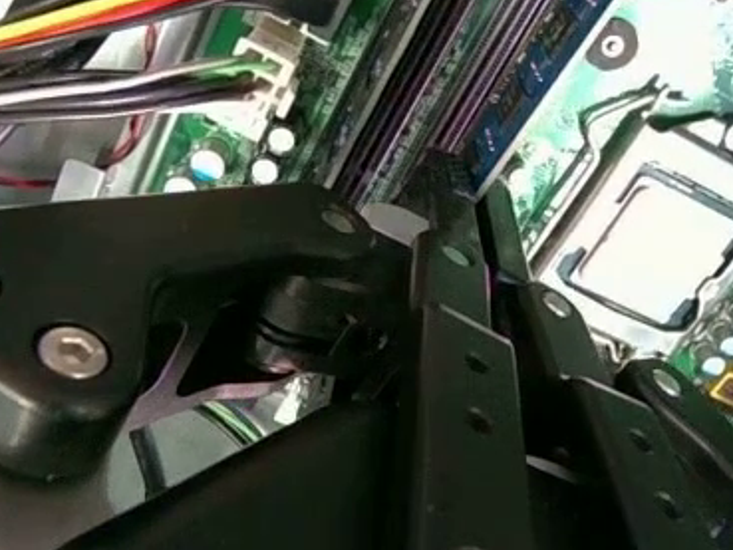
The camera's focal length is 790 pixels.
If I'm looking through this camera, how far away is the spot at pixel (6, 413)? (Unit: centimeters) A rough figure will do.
Looks like 7 cm.
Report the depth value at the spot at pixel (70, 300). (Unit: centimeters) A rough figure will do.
Roughly 8 cm from the viewpoint.
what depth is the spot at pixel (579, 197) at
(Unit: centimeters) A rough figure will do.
Maybe 19 cm.
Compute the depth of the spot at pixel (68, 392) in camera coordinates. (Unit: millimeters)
Close to 71 mm.
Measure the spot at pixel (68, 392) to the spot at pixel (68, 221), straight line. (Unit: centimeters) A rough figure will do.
approx 3 cm
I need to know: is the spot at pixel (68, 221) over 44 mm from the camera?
yes
